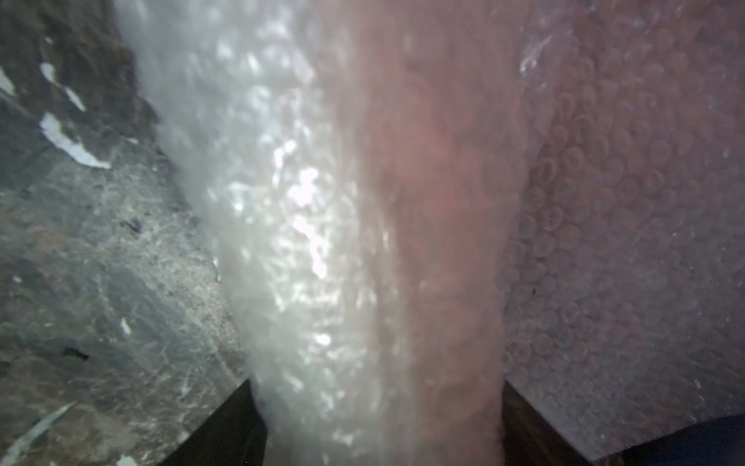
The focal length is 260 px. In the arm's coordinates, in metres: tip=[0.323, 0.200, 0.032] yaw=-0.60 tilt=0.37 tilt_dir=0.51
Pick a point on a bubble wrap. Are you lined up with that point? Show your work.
Bubble wrap: at (624, 274)
Spot straight below the gripper: (363, 360)
Offset right in the picture ≈ 0.126 m
Offset up in the picture ≈ 0.032 m
Picture right, in the arm's axes = (cos(yaw), sin(yaw)) = (cos(-0.60), sin(-0.60)) = (0.825, -0.565)
Picture up, in the arm's axes = (-sin(yaw), cos(yaw)) = (0.565, 0.825)
Move = offset right · picture right + offset up · picture up = 0.126 · (0.825, -0.565) + 0.032 · (0.565, 0.825) = (0.122, -0.045) m
Target = tip + move = (0.323, 0.200) + (0.122, -0.045) = (0.445, 0.155) m
Distance to move = √(0.122² + (-0.045)²) = 0.130 m
Lined up (within 0.02 m)? 0.130 ≥ 0.02, so no
